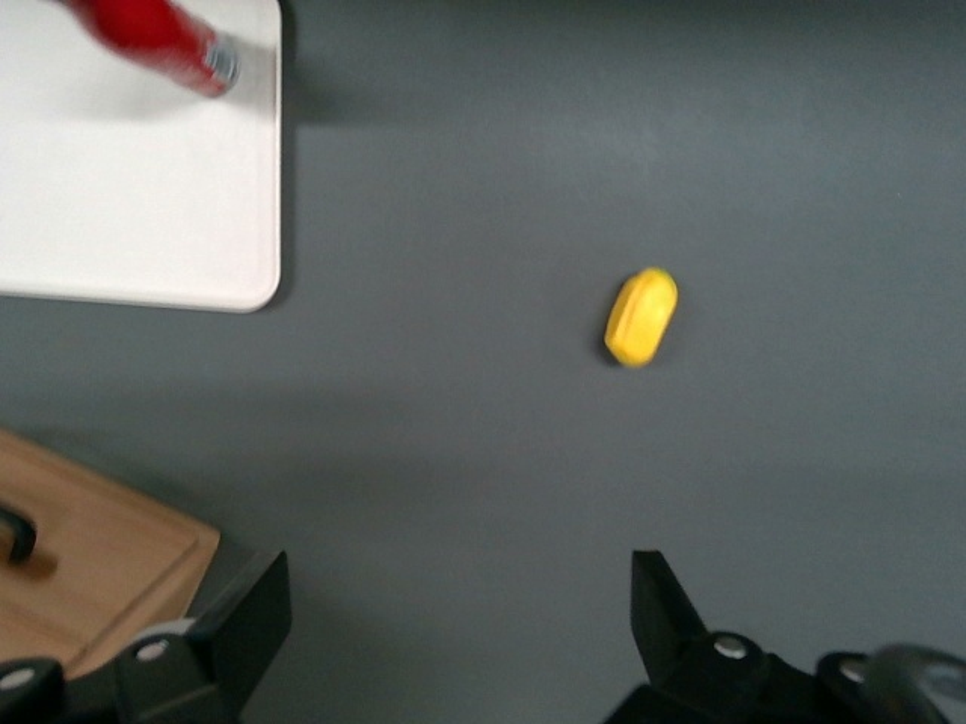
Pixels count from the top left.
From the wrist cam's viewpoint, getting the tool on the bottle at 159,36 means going up.
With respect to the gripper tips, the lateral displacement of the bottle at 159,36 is 20.2 centimeters left.
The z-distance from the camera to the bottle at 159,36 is 36.5 centimeters.
